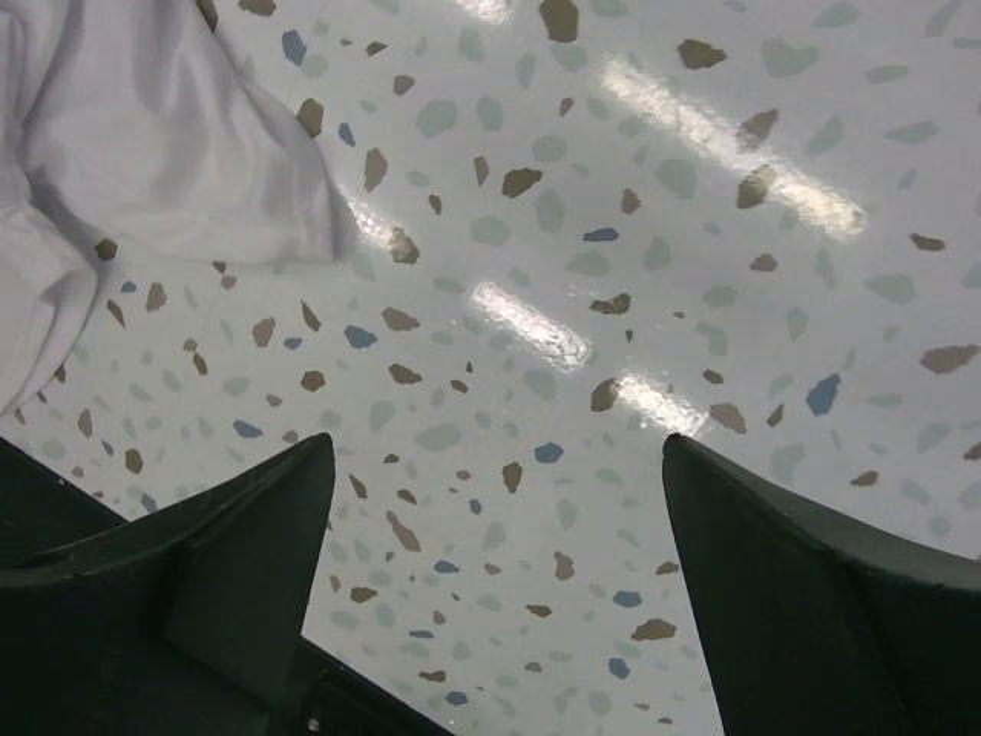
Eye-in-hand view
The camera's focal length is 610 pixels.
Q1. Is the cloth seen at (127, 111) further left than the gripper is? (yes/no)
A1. yes

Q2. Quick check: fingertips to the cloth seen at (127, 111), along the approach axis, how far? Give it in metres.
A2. 0.202 m

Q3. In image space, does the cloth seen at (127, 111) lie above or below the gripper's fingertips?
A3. above

